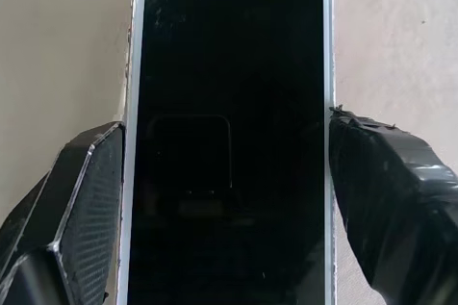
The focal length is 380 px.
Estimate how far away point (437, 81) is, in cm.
13.9
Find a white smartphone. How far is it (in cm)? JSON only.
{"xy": [228, 231], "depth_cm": 9.5}
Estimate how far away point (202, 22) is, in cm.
10.7
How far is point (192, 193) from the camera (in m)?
0.097
